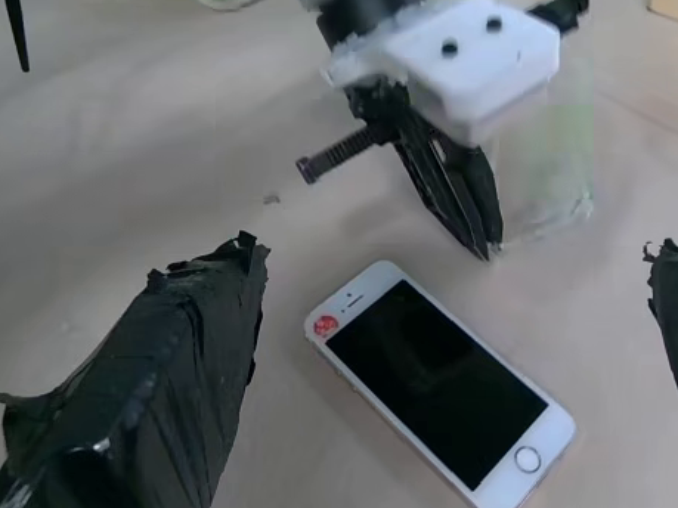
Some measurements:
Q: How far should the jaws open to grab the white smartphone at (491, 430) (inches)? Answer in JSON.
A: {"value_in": 2.1}
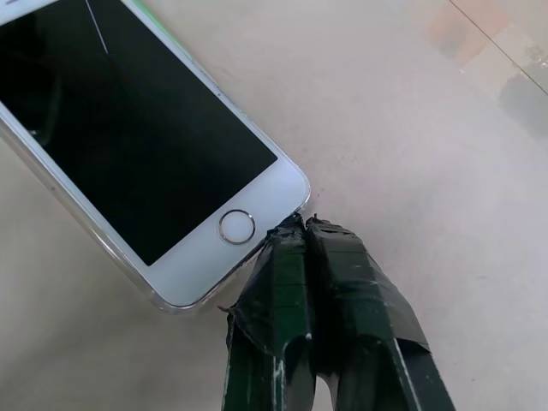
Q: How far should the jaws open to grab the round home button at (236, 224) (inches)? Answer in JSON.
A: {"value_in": 0.4}
